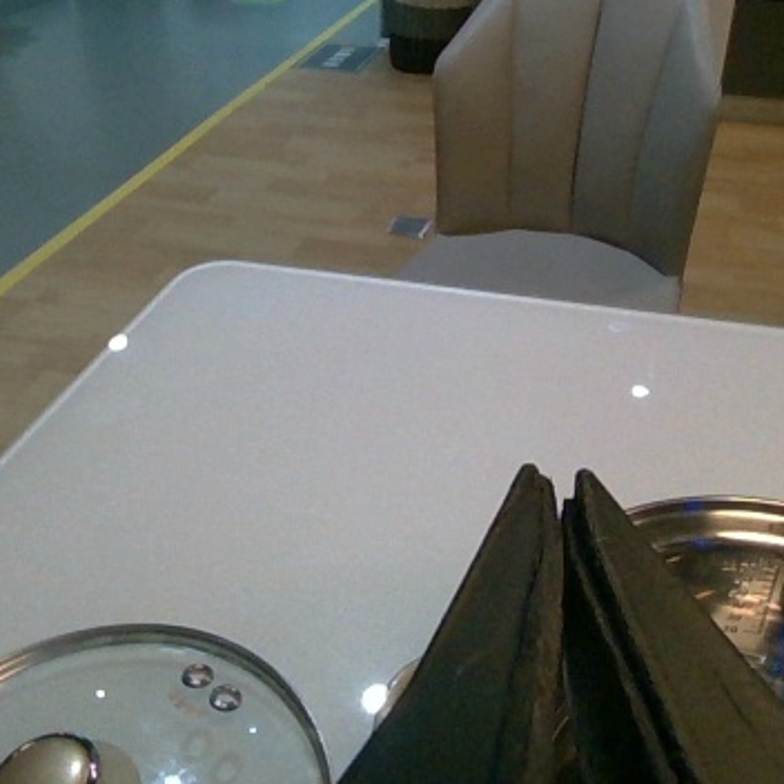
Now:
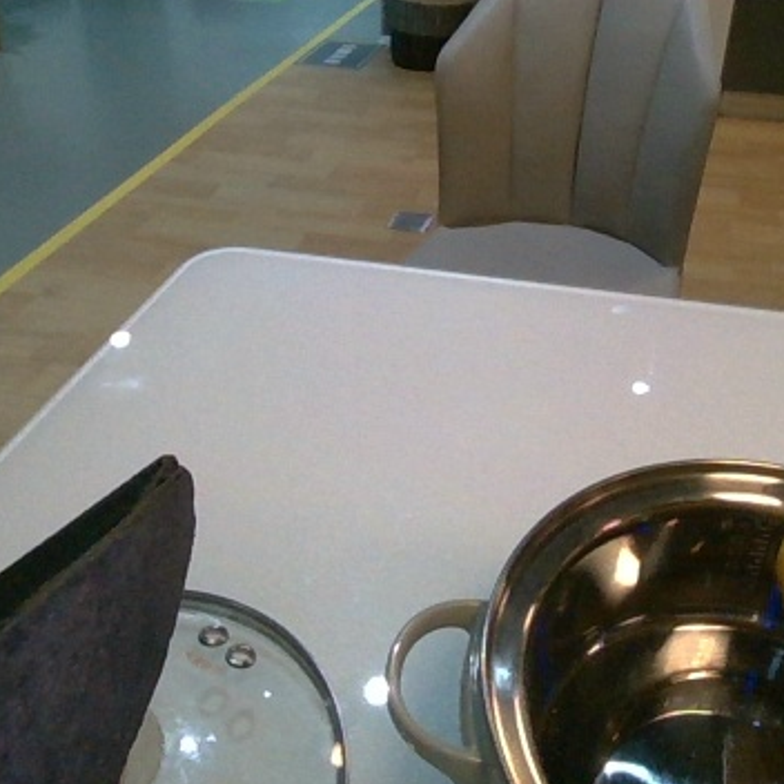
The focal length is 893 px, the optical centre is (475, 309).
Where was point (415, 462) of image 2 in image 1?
[409, 486]
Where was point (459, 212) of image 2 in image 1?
[457, 220]
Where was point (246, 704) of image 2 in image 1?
[230, 748]
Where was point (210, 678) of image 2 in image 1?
[193, 721]
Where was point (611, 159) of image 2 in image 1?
[611, 166]
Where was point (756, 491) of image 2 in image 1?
[762, 529]
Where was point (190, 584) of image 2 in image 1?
[174, 620]
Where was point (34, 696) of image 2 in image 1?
on the gripper
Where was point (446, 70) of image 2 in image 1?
[444, 75]
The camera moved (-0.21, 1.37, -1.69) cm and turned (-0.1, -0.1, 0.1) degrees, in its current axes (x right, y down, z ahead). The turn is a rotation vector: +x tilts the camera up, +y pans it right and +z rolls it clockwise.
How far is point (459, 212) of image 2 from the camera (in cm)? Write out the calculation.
Same point in image 1: (457, 220)
Lens distortion: small
With the camera's turn undone = (457, 220) rotated by (0.1, 0.1, -0.1) degrees = (458, 218)
Shift in y = 218 − 212 = 6 px, too small to triangulate
Estimated depth ≈ 161.1 cm
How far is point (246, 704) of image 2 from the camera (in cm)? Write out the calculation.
Same point in image 1: (230, 748)
Lens distortion: small
With the camera's turn undone = (230, 748) rotated by (0.1, 0.1, -0.1) degrees = (233, 746)
Shift in y = 746 − 704 = 42 px
Pixels from centre = 746 − 309 = 437 px
Depth = (focal length × move down − pixels from centre × move ahead) ÷ shift = (893 × 1.37 − 437 × (-1.69)) ÷ 42 = (1223.41 − (-738.53)) ÷ 42 = 1961.94 ÷ 42 = 46.7 cm
